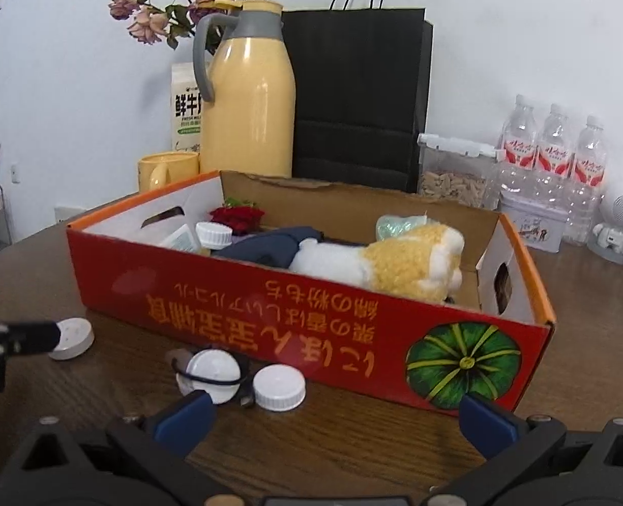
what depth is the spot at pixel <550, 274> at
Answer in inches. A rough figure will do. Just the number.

16

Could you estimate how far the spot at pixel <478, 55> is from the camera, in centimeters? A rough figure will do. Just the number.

55

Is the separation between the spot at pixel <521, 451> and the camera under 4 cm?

no

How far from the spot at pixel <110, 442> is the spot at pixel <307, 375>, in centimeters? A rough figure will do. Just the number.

15

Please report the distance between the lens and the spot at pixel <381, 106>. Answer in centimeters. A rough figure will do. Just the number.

54

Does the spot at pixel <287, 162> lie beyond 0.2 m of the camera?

yes

